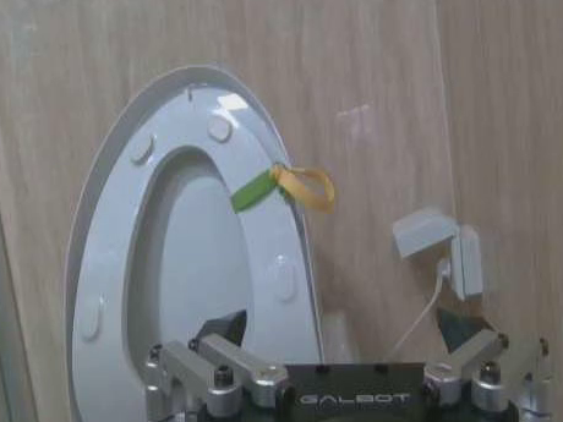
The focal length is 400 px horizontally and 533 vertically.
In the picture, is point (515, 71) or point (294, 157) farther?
point (294, 157)

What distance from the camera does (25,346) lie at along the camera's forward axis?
3.282 ft

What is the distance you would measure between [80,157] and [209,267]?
1.626 feet

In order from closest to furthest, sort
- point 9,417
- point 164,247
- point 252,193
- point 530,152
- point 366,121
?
point 530,152, point 252,193, point 164,247, point 366,121, point 9,417

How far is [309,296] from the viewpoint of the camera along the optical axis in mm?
517

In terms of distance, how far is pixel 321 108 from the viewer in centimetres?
85.3

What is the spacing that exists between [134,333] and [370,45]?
61.0cm

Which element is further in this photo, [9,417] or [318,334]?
[9,417]

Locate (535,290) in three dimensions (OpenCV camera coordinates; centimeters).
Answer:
(33.6, 7.9, 48.5)

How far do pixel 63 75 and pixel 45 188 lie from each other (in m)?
0.20

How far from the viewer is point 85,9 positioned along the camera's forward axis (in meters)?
0.94

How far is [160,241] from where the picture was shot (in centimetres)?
66.3

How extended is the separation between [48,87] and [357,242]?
2.489 ft

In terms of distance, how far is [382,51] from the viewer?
81.9cm

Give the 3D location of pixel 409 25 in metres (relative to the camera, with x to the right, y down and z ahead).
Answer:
(0.271, -0.296, 0.804)

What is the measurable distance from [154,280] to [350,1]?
1.880 feet

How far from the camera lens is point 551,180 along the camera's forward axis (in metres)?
0.42

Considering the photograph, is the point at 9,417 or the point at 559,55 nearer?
the point at 559,55

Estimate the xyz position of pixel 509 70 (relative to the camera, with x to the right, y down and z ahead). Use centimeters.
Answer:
(30.9, -14.3, 49.7)

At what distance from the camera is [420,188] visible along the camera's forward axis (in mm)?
809

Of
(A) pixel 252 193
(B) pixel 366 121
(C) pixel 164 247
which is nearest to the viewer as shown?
(A) pixel 252 193

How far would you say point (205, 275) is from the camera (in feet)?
2.13

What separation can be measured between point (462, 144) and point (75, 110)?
33.67 inches
